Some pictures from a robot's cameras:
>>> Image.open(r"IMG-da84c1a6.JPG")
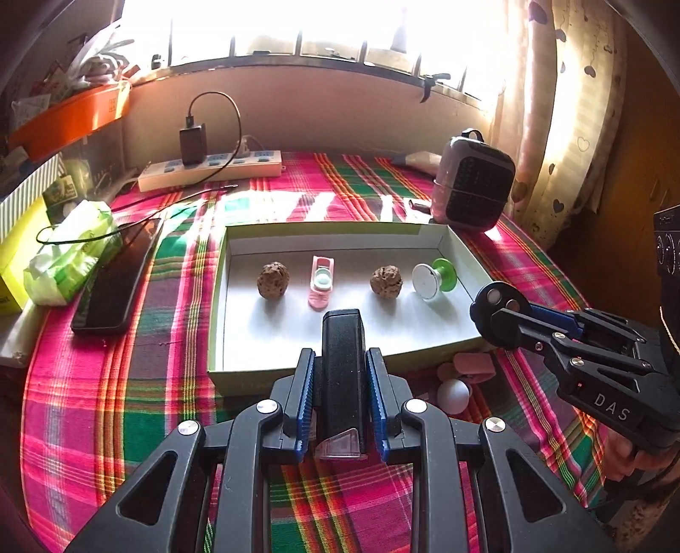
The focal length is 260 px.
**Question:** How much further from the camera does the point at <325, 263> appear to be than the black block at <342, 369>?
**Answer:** about 12.6 centimeters

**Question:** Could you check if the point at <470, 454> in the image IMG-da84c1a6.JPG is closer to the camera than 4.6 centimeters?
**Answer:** nope

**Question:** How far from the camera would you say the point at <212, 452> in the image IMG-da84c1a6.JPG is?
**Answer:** about 6.1 centimeters

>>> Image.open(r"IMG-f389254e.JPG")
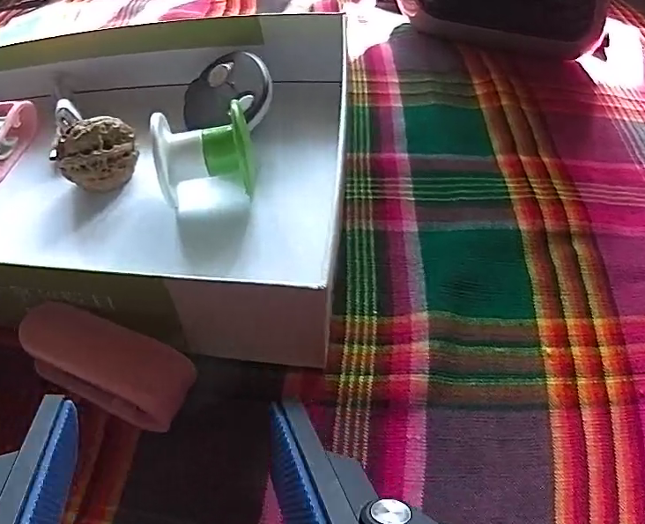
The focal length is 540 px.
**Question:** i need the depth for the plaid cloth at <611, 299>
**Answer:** about 16.2 centimeters

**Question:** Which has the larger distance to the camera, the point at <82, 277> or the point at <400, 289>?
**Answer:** the point at <400, 289>

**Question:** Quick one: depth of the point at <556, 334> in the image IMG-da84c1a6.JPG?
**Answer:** about 10.4 centimeters

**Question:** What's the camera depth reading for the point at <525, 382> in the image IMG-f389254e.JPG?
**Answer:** about 14.4 centimeters

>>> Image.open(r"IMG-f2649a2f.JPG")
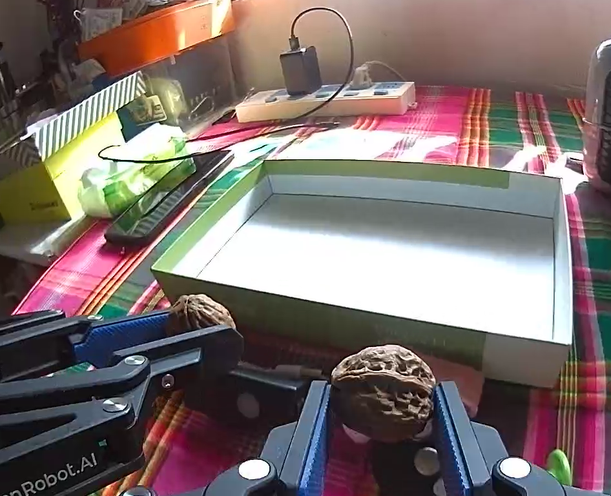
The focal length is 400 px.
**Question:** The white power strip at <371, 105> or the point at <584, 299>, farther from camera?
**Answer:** the white power strip at <371, 105>

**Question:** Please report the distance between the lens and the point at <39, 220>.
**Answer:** about 51.1 centimeters

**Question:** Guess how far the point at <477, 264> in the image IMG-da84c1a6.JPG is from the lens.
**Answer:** about 23.7 centimeters

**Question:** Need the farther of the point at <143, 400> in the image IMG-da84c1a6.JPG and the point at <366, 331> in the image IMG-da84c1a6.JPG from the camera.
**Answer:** the point at <366, 331> in the image IMG-da84c1a6.JPG

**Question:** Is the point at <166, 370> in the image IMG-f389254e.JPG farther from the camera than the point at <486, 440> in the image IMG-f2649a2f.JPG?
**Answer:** yep

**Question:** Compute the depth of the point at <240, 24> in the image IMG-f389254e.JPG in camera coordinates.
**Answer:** about 21.8 centimeters

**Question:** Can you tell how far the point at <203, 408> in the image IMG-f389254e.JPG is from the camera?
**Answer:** about 14.0 centimeters

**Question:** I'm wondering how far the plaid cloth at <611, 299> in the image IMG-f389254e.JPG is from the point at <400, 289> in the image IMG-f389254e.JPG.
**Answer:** about 7.3 centimeters

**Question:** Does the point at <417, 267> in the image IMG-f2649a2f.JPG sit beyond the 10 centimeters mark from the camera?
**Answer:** yep

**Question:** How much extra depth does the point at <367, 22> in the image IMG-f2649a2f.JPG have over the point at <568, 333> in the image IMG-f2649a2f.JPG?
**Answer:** about 43.1 centimeters

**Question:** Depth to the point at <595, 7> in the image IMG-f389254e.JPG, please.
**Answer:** about 22.0 centimeters

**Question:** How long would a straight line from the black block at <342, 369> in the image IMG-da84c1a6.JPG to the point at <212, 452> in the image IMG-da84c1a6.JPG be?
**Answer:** about 6.0 centimeters

